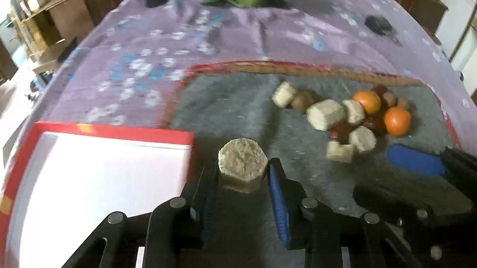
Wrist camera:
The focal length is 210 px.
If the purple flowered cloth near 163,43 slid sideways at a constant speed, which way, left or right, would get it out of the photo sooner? left
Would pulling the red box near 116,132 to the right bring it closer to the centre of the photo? yes
